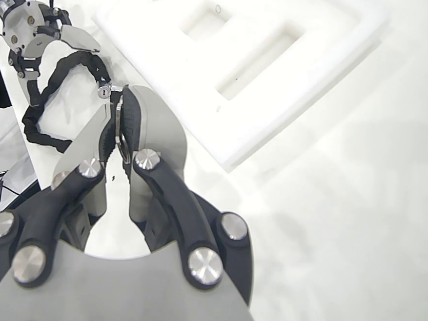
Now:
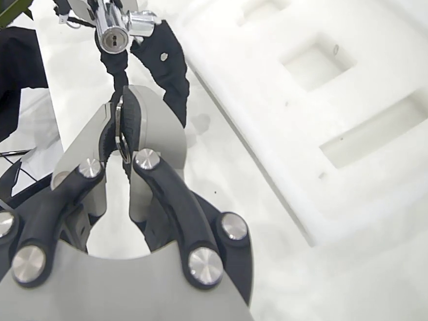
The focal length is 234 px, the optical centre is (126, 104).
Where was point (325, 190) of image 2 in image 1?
[222, 121]
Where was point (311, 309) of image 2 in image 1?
hidden
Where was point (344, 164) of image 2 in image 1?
[235, 97]
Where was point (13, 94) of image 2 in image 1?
out of view
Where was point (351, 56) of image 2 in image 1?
[232, 12]
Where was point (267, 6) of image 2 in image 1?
out of view
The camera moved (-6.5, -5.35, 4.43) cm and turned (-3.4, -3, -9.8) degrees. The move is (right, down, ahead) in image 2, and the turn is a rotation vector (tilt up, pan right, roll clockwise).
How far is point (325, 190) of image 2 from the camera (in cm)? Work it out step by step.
In image 1: (222, 121)
Lens distortion: too large to triangulate
Depth by eye ≈ 19.1 cm
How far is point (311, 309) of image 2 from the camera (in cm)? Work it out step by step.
In image 1: hidden, so can't triangulate
Depth by eye ≈ 19.3 cm
